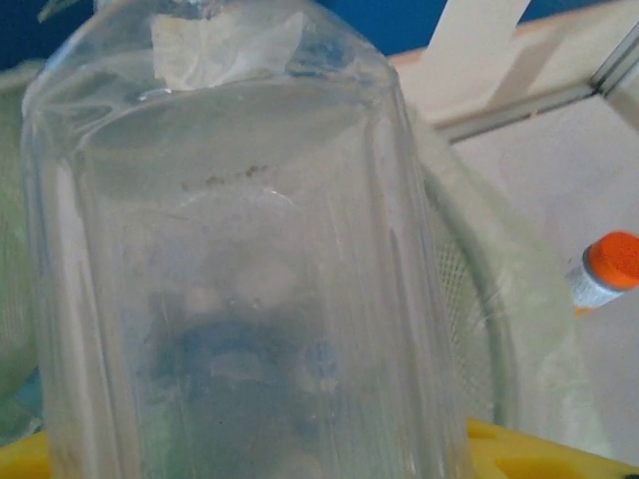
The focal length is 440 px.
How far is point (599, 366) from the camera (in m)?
0.460
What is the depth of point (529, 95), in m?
0.652
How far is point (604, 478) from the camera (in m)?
0.062
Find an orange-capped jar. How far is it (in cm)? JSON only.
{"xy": [608, 272], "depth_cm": 39.3}
